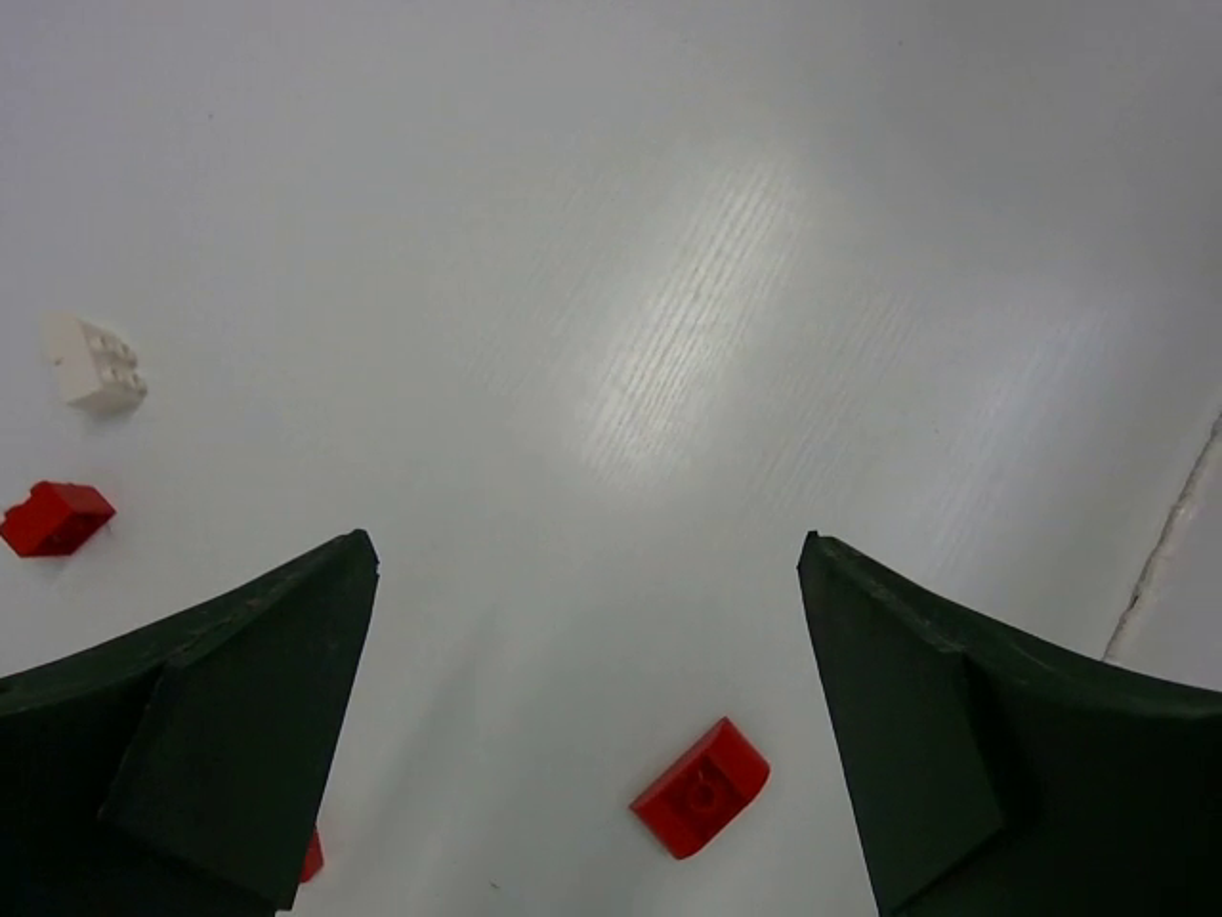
the red lego near (711, 784) overall length: 5.9 cm
the red lego near (711, 784) width estimate: 3.5 cm
straight-line distance the white lego near (100, 381) to the red lego near (711, 784): 33.9 cm
